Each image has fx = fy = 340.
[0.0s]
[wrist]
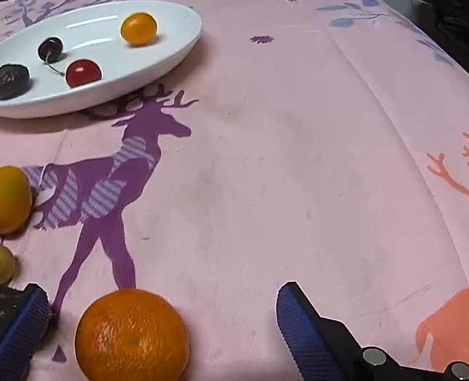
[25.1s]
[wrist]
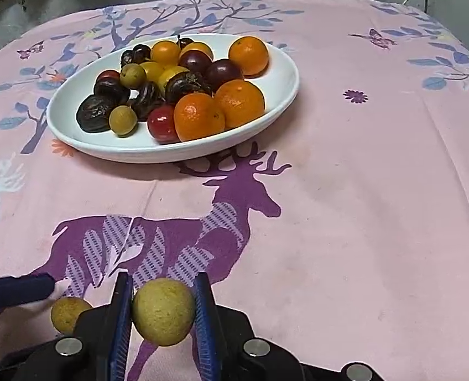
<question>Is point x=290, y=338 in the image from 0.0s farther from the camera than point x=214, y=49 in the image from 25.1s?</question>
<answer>No</answer>
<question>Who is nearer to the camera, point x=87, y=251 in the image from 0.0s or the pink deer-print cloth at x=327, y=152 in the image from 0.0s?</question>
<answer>Point x=87, y=251 in the image from 0.0s</answer>
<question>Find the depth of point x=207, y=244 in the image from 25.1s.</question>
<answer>21.3 centimetres</answer>
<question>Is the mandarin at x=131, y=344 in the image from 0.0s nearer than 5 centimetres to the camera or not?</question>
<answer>No</answer>
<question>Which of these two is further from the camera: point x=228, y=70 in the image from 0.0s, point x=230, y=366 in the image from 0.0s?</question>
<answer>Point x=228, y=70 in the image from 0.0s</answer>
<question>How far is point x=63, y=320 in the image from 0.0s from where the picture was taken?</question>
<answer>13.6 centimetres</answer>
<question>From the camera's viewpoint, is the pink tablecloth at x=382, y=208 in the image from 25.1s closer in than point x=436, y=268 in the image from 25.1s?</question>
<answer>No</answer>
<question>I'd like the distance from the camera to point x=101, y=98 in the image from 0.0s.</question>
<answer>23.0 centimetres</answer>
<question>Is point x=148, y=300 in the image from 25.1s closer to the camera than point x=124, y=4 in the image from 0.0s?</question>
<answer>Yes</answer>
